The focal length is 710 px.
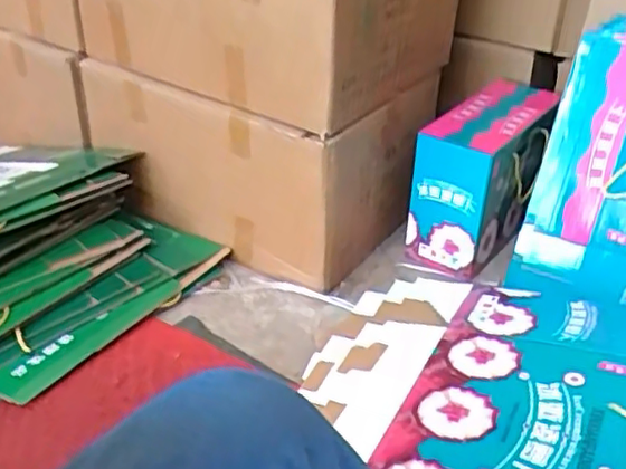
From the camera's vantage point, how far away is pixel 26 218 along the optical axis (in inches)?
46.43

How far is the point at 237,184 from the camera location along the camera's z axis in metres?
1.296

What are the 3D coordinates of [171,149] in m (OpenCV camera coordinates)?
(-0.272, -0.165, 1.356)

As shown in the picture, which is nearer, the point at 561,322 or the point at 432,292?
the point at 561,322

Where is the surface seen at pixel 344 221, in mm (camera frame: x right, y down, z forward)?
(56, -23, 1240)

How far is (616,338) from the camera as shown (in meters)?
0.962

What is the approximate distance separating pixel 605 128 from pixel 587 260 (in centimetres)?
23.0

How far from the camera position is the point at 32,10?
4.826ft

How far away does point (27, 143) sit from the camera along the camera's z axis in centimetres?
165.9

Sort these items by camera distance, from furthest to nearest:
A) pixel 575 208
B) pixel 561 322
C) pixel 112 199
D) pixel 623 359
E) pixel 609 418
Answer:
pixel 112 199, pixel 575 208, pixel 561 322, pixel 623 359, pixel 609 418

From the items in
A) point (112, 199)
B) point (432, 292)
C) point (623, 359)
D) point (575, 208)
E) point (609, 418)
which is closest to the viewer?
point (609, 418)

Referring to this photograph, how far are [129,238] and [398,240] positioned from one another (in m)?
0.536

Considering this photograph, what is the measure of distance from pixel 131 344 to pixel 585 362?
0.697 meters

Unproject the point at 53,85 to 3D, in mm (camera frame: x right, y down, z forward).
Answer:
(-563, -323, 1521)

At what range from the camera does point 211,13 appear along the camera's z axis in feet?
3.820

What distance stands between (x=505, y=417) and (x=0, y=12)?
135.2cm

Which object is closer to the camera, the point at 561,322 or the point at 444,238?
the point at 561,322

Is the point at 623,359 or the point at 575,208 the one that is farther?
the point at 575,208

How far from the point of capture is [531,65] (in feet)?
5.462

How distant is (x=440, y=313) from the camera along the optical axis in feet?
3.573

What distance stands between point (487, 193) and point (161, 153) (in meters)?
0.628

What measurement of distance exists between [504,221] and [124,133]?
0.811 metres

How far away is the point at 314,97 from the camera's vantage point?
1.106 m
